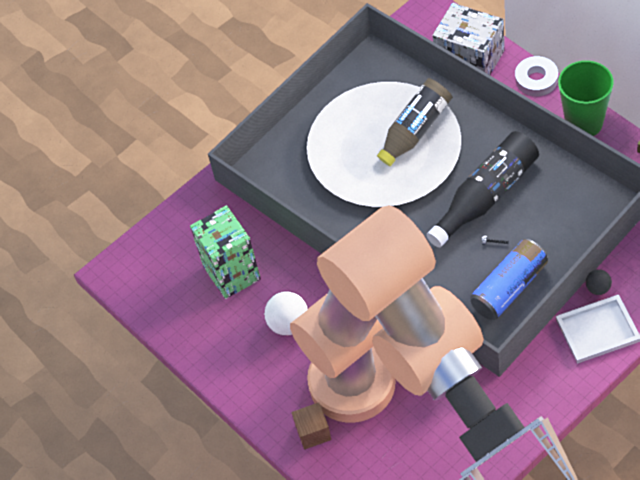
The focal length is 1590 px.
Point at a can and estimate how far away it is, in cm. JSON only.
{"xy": [509, 279], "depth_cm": 242.6}
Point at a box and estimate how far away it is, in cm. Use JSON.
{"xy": [472, 36], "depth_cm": 265.6}
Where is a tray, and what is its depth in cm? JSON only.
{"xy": [598, 329], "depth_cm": 242.0}
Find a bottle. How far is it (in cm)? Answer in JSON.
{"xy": [486, 185], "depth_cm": 251.8}
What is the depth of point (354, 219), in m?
2.58
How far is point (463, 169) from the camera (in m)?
2.61
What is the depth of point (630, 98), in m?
2.98
